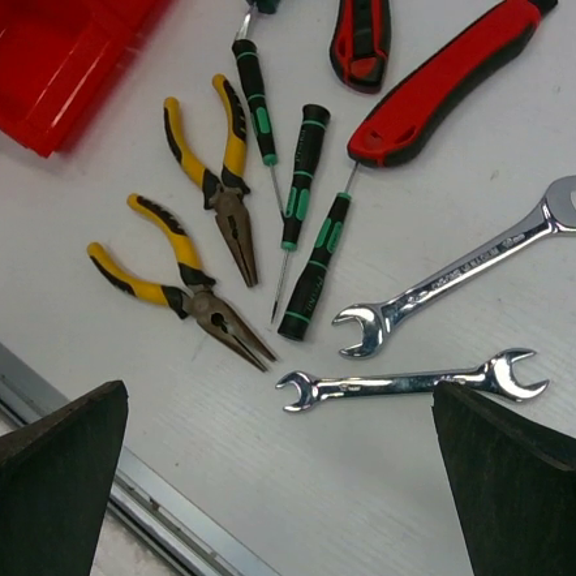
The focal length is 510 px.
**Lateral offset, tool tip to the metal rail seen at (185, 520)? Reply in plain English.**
It comes to 6cm to the left.

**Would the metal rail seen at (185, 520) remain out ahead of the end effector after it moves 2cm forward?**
Yes.

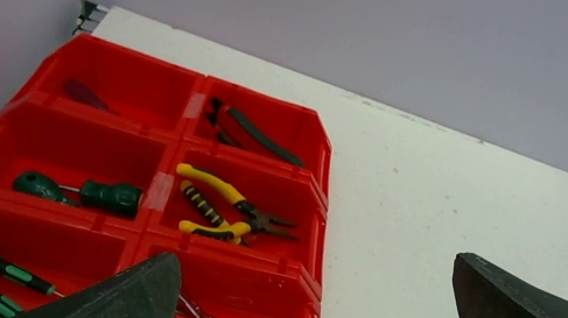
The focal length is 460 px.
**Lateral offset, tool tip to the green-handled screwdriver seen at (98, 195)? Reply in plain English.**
It comes to 22cm to the left.

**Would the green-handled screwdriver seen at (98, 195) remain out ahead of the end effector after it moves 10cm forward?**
Yes.

